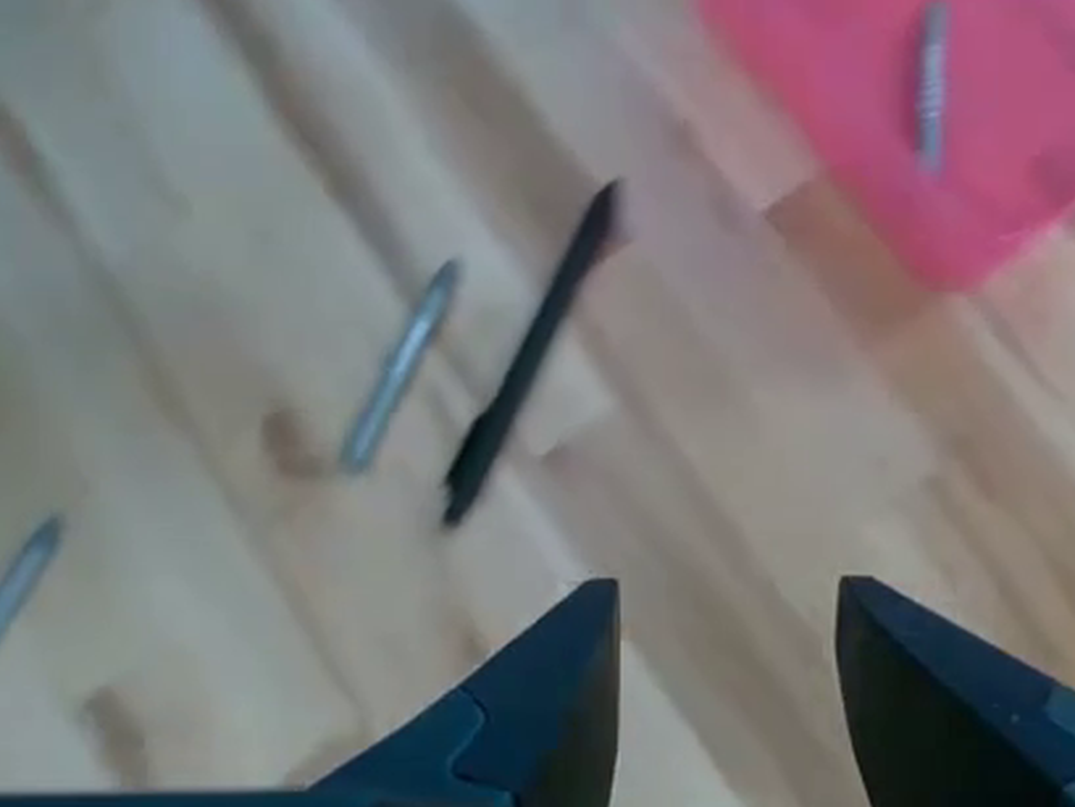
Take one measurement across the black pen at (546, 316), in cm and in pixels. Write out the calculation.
Real size ≈ 14.3 cm
Endpoints: (444, 520), (613, 185)
Size in the image = √((613 − 444)² + (520 − 185)²) = 375 px
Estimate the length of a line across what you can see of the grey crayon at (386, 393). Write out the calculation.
Real size ≈ 9.0 cm
Endpoints: (347, 472), (453, 261)
Size in the image = √((453 − 347)² + (472 − 261)²) = 236 px
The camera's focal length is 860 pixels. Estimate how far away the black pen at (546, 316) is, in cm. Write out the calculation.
Distance from the camera = focal length × real size / size in the image = 860 × 14.3 / 375 = 32.8 cm
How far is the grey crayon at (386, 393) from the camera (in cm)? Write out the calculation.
Distance from the camera = focal length × real size / size in the image = 860 × 9.0 / 236 = 32.8 cm
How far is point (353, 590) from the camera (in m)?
0.309
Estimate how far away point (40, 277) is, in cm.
33.6
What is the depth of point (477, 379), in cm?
32.2
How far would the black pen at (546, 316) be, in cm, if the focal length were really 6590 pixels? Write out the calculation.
Distance from the camera = focal length × real size / size in the image = 6590 × 14.3 / 375 = 251.3 cm
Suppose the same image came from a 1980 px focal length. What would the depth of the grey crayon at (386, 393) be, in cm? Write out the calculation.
Distance from the camera = focal length × real size / size in the image = 1980 × 9.0 / 236 = 75.5 cm
